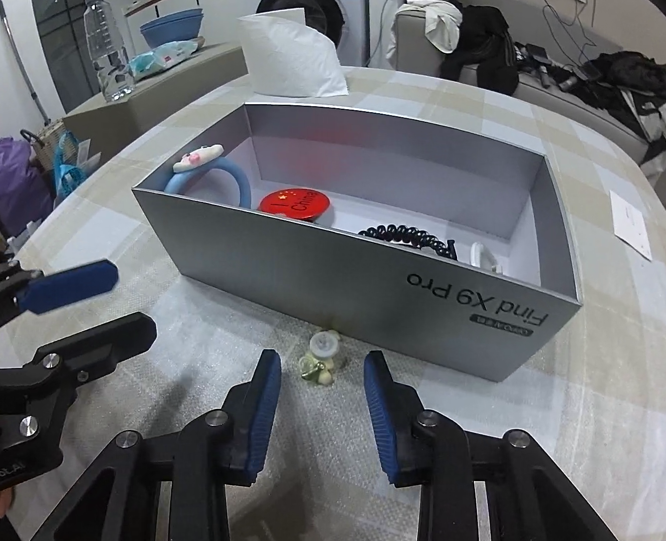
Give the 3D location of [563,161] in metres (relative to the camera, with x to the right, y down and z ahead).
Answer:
(0.244, -0.117, 0.242)

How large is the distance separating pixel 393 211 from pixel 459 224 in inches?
1.64

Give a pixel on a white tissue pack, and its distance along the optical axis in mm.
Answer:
(290, 56), 310 mm

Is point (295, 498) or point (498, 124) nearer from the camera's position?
point (295, 498)

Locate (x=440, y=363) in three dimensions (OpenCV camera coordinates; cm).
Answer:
(4.6, 4.0, 12.2)

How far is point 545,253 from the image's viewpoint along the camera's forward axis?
104 millimetres

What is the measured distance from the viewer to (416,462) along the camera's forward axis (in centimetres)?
6.2

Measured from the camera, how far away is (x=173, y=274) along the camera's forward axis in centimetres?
16.3

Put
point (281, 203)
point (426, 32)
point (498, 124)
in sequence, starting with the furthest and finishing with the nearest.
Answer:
point (426, 32), point (498, 124), point (281, 203)

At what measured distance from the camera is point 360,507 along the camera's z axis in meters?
0.089

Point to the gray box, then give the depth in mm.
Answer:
[365, 277], 98 mm

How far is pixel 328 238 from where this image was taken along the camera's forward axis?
9.1 cm

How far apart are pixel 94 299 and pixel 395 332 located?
0.595 ft

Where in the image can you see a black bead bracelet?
(410,240)

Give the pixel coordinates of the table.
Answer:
[589,422]

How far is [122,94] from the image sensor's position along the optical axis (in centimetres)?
35.1

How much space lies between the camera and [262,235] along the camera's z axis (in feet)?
0.337

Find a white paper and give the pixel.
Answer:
[632, 225]

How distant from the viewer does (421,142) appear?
14.8 cm

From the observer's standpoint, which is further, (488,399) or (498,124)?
(498,124)

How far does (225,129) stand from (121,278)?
0.375ft

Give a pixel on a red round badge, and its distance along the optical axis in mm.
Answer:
(296, 204), 175 mm

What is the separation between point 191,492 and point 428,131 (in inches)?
6.69
